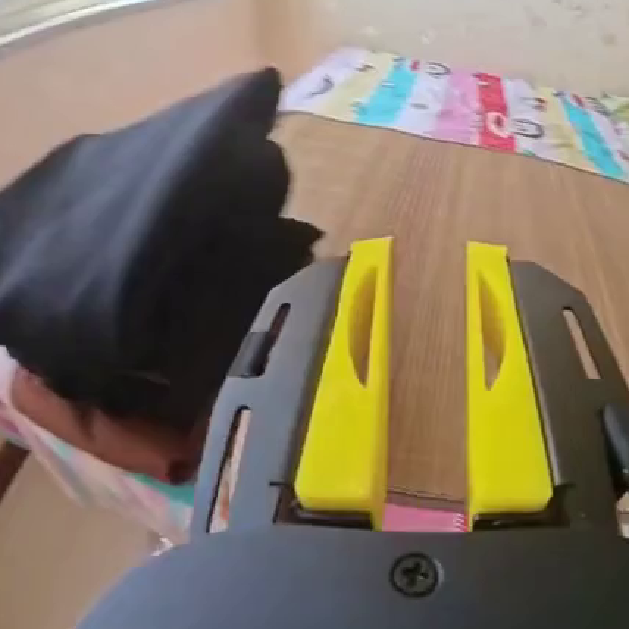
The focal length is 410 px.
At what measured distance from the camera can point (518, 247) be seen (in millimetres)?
610

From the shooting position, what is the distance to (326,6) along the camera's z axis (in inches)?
51.01

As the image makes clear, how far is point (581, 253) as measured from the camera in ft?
1.96

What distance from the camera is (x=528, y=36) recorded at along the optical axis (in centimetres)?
112.2

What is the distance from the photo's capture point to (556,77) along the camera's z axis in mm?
1188

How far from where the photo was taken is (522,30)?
3.658ft

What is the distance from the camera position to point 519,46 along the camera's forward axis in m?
1.16

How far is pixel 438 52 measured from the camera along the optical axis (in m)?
1.29

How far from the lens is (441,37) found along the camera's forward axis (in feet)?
4.09
